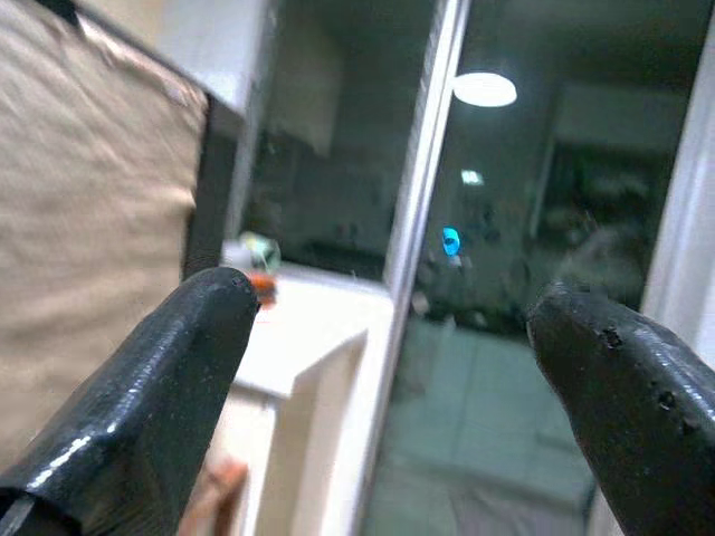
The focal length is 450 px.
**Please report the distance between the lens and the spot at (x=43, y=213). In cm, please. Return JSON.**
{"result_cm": 29.6}

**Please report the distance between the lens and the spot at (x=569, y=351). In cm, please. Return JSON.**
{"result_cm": 8.4}

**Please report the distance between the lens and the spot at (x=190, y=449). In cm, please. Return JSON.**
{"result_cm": 7.0}

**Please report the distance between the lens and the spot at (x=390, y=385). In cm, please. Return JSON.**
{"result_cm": 118.5}

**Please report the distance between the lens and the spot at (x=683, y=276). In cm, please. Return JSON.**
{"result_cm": 97.9}

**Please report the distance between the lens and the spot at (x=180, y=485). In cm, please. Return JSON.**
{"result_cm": 6.8}

